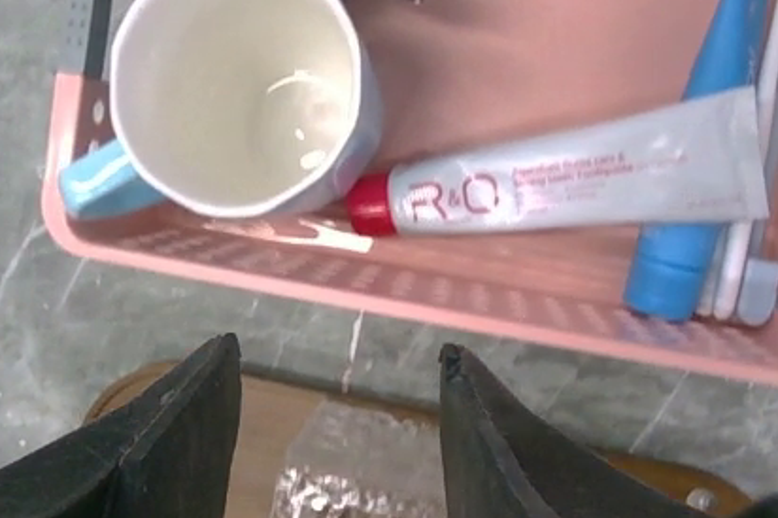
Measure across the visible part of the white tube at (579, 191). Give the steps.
True size ~ 14.1 cm
Opposite edges: (398, 234), (760, 150)
Apparent size = sqrt((760 - 398)**2 + (234 - 150)**2) = 372 px
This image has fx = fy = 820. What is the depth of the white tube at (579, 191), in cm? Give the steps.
Depth = focal length * true size / apparent size = 820 * 14.1 / 372 = 31.1 cm
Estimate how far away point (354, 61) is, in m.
0.258
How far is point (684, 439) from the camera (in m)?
0.359
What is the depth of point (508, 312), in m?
0.300
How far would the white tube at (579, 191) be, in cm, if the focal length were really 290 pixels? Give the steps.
Depth = focal length * true size / apparent size = 290 * 14.1 / 372 = 11.0 cm
